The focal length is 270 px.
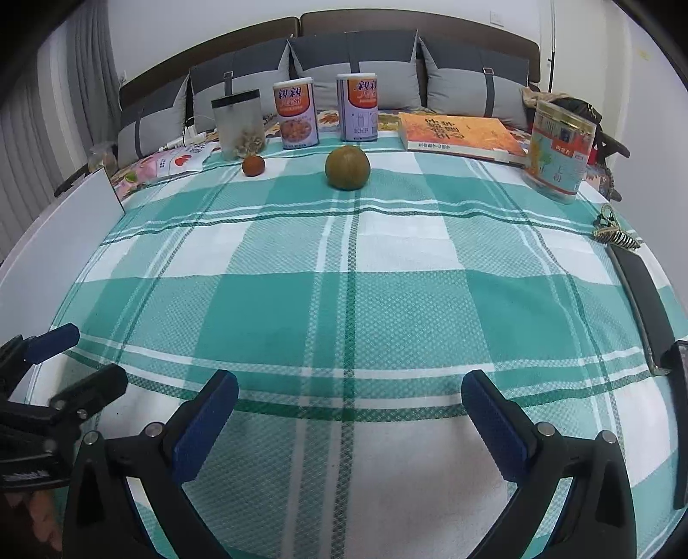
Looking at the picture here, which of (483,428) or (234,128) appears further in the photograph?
(234,128)

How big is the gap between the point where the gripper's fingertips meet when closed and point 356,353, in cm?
1.4

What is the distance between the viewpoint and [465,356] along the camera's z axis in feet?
0.44

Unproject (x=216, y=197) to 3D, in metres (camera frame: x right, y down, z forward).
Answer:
(-0.164, -0.122, 0.285)

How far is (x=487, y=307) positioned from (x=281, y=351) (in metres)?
0.13

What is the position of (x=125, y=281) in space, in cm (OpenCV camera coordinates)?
(-22.6, -1.4, 19.7)

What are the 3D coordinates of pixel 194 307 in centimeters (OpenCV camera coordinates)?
(-11.2, 0.9, 17.1)

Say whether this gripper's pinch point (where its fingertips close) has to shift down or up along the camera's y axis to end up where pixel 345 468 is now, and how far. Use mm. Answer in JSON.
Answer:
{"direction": "down", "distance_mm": 42}

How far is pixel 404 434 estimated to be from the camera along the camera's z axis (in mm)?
111

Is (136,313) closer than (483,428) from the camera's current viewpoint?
No

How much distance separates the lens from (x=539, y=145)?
9.20 inches

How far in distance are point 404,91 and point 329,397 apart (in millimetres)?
1251

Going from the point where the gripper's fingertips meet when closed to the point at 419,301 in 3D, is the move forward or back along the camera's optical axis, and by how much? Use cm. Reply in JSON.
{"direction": "forward", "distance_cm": 3.2}

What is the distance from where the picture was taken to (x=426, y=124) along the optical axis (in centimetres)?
36.4

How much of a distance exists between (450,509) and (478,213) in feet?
0.78

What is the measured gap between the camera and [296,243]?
208mm

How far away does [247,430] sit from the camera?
115mm

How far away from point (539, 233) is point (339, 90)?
13.65 inches

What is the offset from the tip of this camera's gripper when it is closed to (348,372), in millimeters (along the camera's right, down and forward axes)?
(-1, 4, 5)

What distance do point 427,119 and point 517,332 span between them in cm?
41.7

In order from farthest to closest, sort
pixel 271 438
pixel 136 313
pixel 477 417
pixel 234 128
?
pixel 234 128 > pixel 136 313 > pixel 271 438 > pixel 477 417

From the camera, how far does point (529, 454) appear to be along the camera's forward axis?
0.172 feet

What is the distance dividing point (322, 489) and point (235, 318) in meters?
0.12

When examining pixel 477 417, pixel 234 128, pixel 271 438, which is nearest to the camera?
pixel 477 417

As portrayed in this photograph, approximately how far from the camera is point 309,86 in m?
0.31

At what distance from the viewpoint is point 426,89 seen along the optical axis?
0.91 metres
